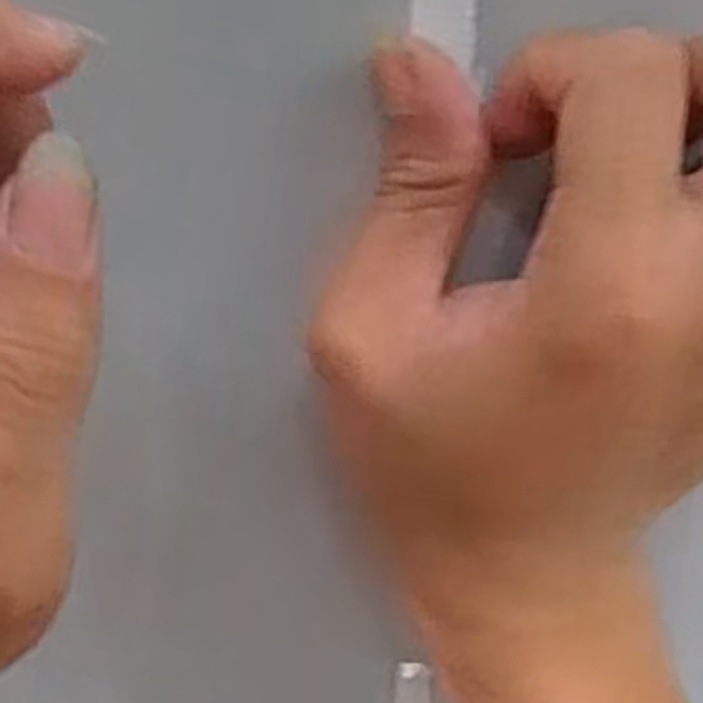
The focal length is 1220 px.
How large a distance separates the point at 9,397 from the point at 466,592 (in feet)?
0.370

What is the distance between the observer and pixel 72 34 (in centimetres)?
19.0

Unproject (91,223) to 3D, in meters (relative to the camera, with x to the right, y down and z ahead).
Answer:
(-0.040, -0.020, 0.193)

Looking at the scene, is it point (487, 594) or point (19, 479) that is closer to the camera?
point (19, 479)

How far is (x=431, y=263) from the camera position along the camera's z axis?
0.249 m

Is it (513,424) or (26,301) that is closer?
(26,301)

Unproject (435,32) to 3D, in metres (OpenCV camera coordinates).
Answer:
(0.017, -0.064, 0.250)

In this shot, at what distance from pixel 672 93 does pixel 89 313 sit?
11.1 cm

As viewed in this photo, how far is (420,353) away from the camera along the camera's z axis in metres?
0.239

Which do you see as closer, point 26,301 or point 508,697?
point 26,301

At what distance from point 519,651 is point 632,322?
79mm

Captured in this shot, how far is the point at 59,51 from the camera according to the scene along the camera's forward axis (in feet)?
0.623

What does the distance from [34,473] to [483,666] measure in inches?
4.51

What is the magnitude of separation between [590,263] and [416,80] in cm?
5.2

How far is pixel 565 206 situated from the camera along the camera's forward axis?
0.740ft

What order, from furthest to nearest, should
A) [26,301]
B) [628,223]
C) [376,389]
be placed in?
[376,389]
[628,223]
[26,301]

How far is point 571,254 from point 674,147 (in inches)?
1.11

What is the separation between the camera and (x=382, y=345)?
0.244 m

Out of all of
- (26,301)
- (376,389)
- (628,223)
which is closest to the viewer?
(26,301)

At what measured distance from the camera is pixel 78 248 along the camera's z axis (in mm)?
192

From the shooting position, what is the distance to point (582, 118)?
22.2cm

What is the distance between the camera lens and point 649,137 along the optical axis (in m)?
0.220

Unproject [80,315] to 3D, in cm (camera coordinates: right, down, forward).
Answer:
(-4.2, -0.6, 19.4)
